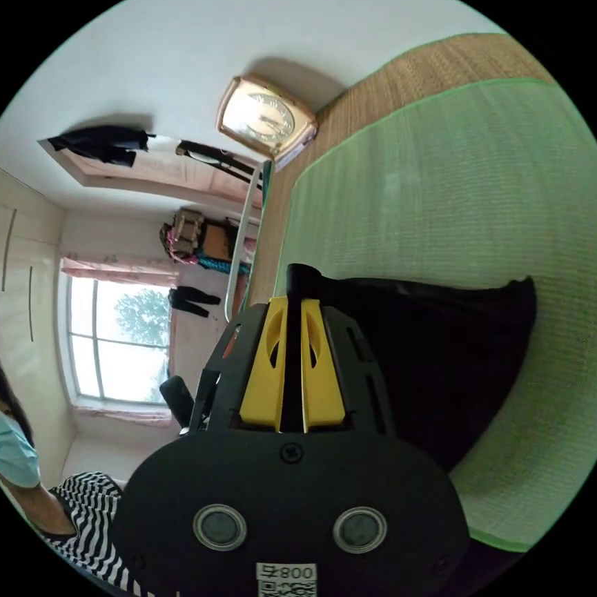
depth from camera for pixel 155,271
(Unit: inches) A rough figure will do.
Around 109 inches
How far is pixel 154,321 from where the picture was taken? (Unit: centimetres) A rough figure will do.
Around 310 centimetres
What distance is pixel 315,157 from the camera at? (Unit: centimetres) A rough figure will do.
Around 65 centimetres
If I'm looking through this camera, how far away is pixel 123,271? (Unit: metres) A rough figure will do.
Around 2.44 metres
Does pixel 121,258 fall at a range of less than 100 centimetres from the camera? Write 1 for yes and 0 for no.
0
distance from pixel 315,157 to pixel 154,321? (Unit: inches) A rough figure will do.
Around 155 inches
